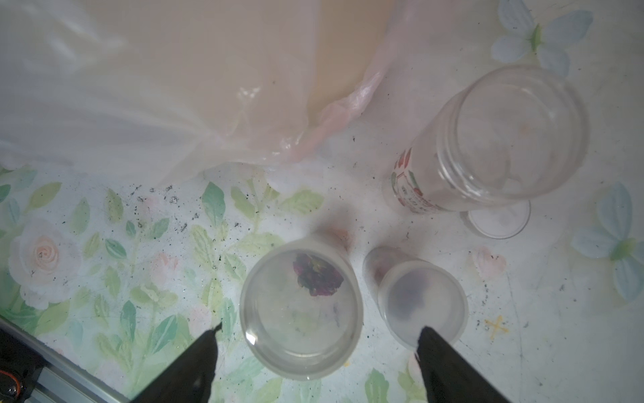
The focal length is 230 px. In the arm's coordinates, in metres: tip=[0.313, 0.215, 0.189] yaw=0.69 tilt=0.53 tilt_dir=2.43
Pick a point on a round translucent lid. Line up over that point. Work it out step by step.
Round translucent lid: at (298, 336)
Where the gripper would land: (318, 336)
Error right in the picture ≈ -0.008 m
Error up in the picture ≈ -0.001 m
Picture right, in the arm's axes = (cos(yaw), sin(yaw)) = (cos(0.69), sin(0.69)) = (0.771, 0.637)
Picture up, in the arm's axes = (-sin(yaw), cos(yaw)) = (-0.637, 0.771)
Move = error right · picture right + error up · picture up = -0.008 · (0.771, 0.637) + (-0.001) · (-0.637, 0.771) = (-0.006, -0.006) m
Target = tip + move = (0.313, 0.215) + (-0.006, -0.006) = (0.307, 0.209) m
Length of the move = √((-0.006)² + (-0.006)²) = 0.008 m
Lined up already (within 0.02 m)? 0.008 < 0.02, so yes
